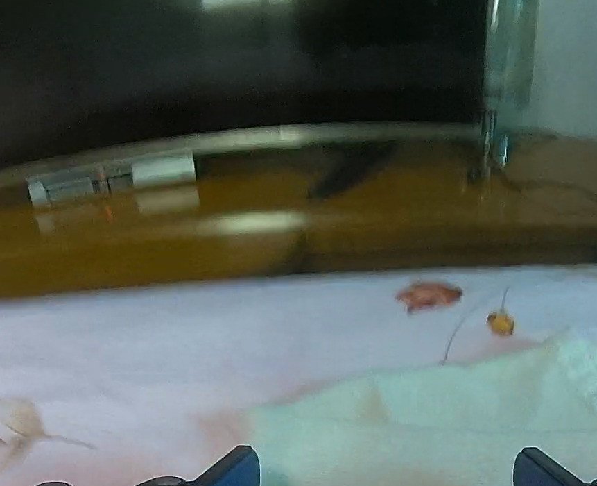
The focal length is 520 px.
Operator: Looking at this photo, what's the depth of the spot at (451, 129)? Round it. Tell me briefly.
Robot: 65 centimetres or so.
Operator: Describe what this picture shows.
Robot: A blurry view over a pale, leaf-patterned sheet with a light green cloth on it, in front of a brown wooden surface and a large dark screen-like panel, with dark gripper tips at the bottom edge.
Operator: Tell me if the point near (562, 407) is beyond 26 centimetres from the camera.
Robot: no
Operator: camera to the point near (42, 366) distance pls
Round it. Tell me briefly.
Robot: Roughly 22 centimetres.
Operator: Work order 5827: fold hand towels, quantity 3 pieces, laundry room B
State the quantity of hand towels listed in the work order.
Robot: 3 pieces
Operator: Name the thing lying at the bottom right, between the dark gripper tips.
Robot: A pale mint-green cloth
Operator: Estimate the distance between the camera and the spot at (416, 307). Round it. Tell me briefly.
Robot: Roughly 24 centimetres from the viewpoint.
